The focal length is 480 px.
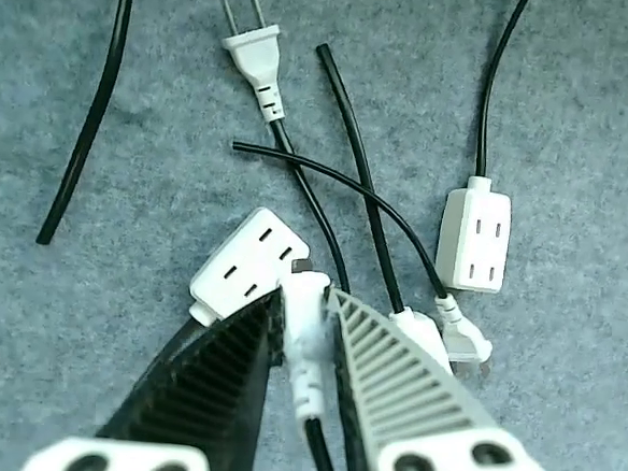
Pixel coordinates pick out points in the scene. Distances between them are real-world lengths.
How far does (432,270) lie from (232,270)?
10.0cm

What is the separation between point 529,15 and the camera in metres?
0.250

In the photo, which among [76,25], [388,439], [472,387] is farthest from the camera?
[472,387]

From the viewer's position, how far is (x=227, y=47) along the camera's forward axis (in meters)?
0.208

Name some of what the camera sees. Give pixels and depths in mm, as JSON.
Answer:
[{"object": "socket", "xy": [246, 259], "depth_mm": 208}, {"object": "plug", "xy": [303, 327], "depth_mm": 125}]

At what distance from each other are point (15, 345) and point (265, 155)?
132 mm

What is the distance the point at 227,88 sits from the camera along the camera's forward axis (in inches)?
8.51

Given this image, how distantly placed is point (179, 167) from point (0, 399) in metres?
0.123

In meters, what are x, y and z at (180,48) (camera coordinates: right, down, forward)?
(-0.057, -0.080, 0.209)

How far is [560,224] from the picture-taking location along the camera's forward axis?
275 millimetres

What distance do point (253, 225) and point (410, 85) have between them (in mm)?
105

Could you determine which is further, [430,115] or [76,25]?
[430,115]

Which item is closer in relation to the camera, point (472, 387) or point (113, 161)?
point (113, 161)

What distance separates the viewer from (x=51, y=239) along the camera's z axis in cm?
20.4

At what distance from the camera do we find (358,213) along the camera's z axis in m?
0.240

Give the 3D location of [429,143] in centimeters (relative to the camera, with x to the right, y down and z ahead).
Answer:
(5.9, -4.7, 24.6)

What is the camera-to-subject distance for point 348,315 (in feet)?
0.389

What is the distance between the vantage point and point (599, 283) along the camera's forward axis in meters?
0.288
